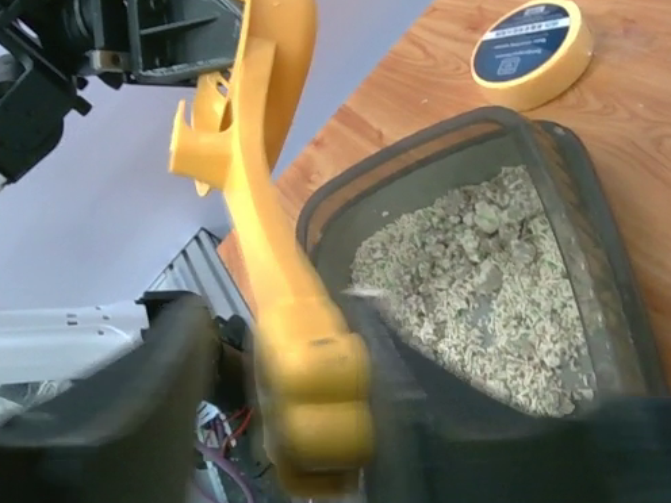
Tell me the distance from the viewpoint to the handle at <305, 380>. It's roughly 110 millimetres from the lens.
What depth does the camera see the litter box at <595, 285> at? Depth: 359 millimetres.
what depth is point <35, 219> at It's 737 millimetres away.
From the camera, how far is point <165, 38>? Somewhere near 293 millimetres.
